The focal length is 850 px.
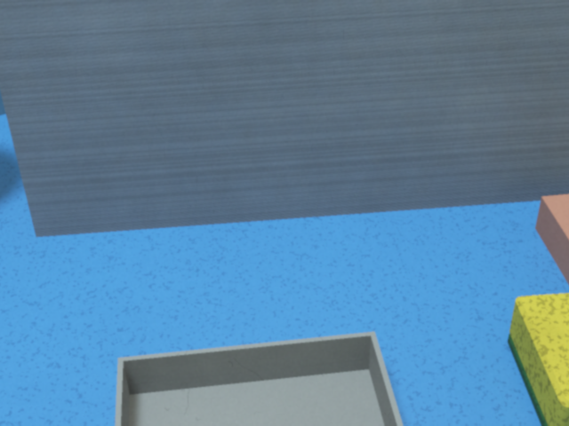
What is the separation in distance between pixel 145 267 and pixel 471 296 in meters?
0.180

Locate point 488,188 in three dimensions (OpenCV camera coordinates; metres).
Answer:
(0.123, -0.015, 0.513)

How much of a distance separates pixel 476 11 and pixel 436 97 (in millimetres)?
52

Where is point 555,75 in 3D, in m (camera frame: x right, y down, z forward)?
(0.150, -0.076, 0.471)

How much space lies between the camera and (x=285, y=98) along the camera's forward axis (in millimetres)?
463

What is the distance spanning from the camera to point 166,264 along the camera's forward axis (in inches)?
18.86

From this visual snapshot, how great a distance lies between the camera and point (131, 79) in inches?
17.61

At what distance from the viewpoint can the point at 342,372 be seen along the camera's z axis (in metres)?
0.407

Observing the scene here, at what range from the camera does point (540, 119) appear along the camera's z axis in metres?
0.487

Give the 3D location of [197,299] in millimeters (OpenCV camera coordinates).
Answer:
(-46, 46, 455)

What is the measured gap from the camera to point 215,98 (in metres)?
0.459

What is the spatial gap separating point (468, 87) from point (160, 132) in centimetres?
17.2

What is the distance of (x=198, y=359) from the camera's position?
1.281 feet

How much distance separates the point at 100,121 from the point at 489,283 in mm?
228

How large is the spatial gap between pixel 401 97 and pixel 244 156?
0.307 feet

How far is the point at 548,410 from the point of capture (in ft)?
1.220

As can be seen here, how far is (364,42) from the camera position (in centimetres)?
44.8
